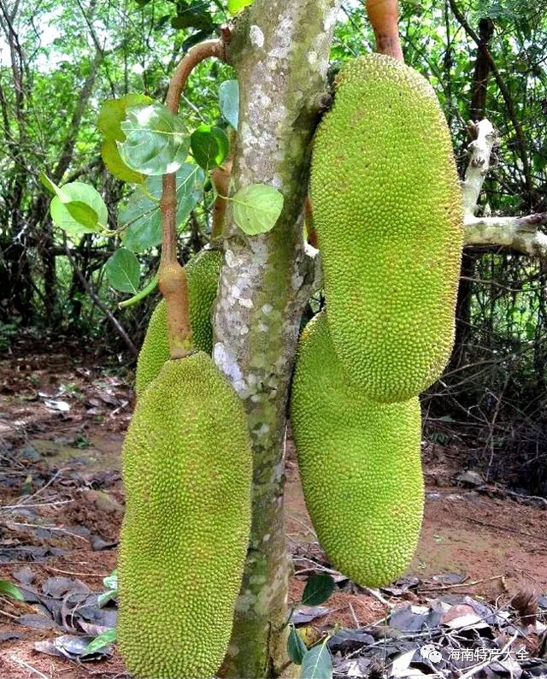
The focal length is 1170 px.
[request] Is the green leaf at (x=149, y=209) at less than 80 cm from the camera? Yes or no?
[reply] No.
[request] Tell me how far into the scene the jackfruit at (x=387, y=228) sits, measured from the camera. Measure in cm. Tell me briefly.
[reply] The jackfruit at (x=387, y=228) has a depth from the camera of 153.6 cm.
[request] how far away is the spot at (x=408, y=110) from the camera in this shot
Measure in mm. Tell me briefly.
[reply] The spot at (x=408, y=110) sits 1532 mm from the camera.
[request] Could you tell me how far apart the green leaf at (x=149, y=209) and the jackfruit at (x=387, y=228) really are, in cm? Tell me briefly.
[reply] The distance separating the green leaf at (x=149, y=209) and the jackfruit at (x=387, y=228) is roughly 42.4 cm.
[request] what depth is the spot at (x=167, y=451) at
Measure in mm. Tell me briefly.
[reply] Measured from the camera, the spot at (x=167, y=451) is 1528 mm away.
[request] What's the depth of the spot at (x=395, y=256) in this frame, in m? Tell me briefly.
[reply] The camera sees the spot at (x=395, y=256) at a depth of 1.537 m.
